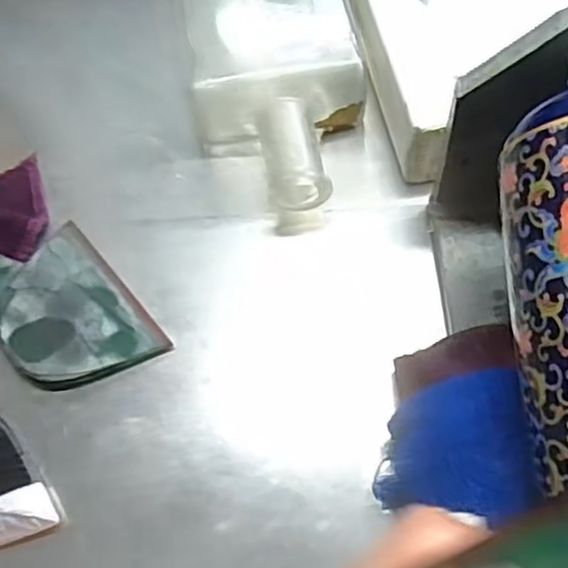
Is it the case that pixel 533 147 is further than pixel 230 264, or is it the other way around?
pixel 230 264

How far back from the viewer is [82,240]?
0.363m

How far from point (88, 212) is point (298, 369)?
0.135m

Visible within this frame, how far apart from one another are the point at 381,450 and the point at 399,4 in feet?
0.737

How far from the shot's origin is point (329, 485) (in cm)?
30.9

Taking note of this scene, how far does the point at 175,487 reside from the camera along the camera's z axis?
1.042ft

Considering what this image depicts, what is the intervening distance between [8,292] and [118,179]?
0.257 ft

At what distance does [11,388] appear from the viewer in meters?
0.336

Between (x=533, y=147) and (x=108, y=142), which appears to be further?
(x=108, y=142)

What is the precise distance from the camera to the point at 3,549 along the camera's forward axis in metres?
0.306

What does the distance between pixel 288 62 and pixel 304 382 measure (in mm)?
157

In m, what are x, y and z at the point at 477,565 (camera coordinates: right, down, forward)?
(0.038, 0.055, 0.136)

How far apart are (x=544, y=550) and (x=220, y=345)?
22.5 cm

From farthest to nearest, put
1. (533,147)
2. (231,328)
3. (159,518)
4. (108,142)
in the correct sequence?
(108,142) > (231,328) > (159,518) > (533,147)

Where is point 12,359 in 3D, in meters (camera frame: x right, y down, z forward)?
(-0.123, 0.034, 0.338)

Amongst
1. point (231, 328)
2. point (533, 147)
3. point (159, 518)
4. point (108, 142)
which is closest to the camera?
point (533, 147)

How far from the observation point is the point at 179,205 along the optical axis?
37.3cm

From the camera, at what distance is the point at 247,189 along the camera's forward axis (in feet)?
1.245

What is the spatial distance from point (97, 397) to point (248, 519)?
0.293 ft

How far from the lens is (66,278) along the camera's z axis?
351 millimetres

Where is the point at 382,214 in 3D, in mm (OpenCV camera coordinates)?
(52, -37, 371)

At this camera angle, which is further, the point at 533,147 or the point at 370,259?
the point at 370,259

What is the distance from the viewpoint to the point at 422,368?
0.307 meters
